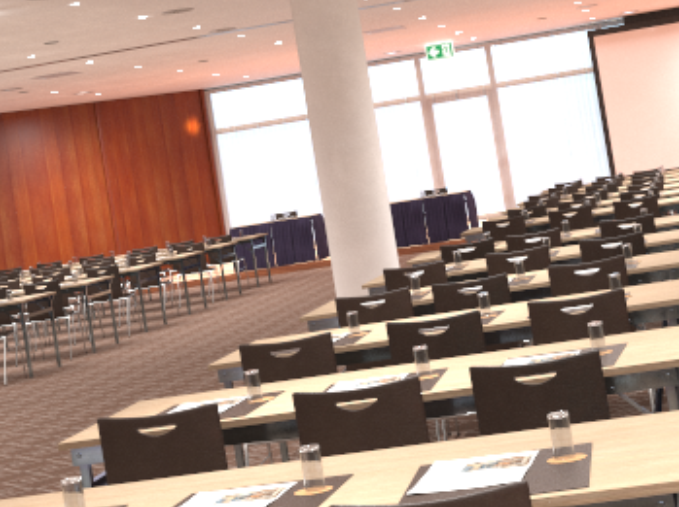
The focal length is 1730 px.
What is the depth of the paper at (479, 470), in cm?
437.0
